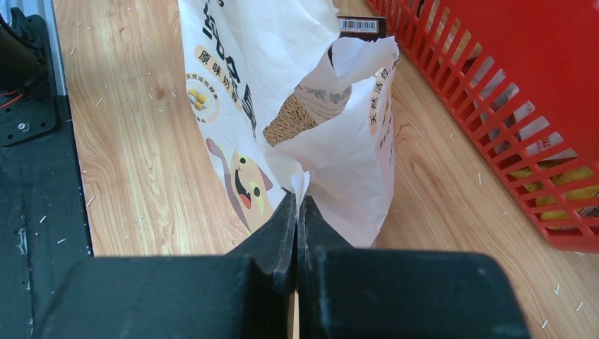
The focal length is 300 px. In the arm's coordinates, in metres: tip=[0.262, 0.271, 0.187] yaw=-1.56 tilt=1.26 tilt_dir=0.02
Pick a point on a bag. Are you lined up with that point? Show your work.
Bag: at (335, 162)
Where the gripper would land if it went straight down: (297, 248)
Error right in the picture ≈ 0.024 m
Error up in the picture ≈ 0.015 m
Picture right, in the arm's axes = (cos(yaw), sin(yaw)) = (cos(-1.56), sin(-1.56)) = (0.011, -1.000)
Picture up, in the arm's axes = (-sin(yaw), cos(yaw)) = (1.000, 0.011)
Move = error right × picture right + error up × picture up = 0.024 × (0.011, -1.000) + 0.015 × (1.000, 0.011) = (0.015, -0.024) m
Target = tip + move = (0.262, 0.271) + (0.015, -0.024) = (0.277, 0.247) m
Distance to move = √(0.015² + (-0.024)²) = 0.028 m
Lined up (within 0.02 m)? 0.028 ≥ 0.02, so no
